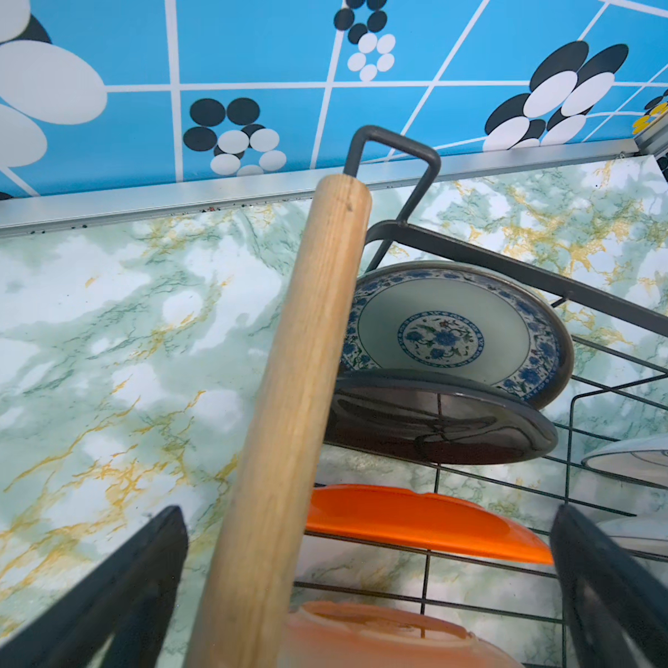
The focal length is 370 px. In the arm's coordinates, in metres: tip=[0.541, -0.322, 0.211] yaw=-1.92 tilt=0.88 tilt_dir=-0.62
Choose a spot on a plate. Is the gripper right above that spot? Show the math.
Plate: pixel (438, 316)
Spot straight below the gripper: (277, 487)
Error right in the picture ≈ 0.073 m
Error up in the picture ≈ 0.091 m
Picture right, in the arm's axes = (cos(yaw), sin(yaw)) = (cos(-1.92), sin(-1.92)) = (-0.342, -0.940)
Picture up, in the arm's axes = (-sin(yaw), cos(yaw)) = (0.940, -0.342)
Move = error right × picture right + error up × picture up = 0.073 × (-0.342, -0.940) + 0.091 × (0.940, -0.342) = (0.061, -0.100) m
New position = tip + move = (0.541, -0.322) + (0.061, -0.100) = (0.602, -0.422) m
Length of the move = √(0.061² + (-0.100)²) = 0.117 m
Lined up (within 0.02 m)? 0.117 ≥ 0.02, so no
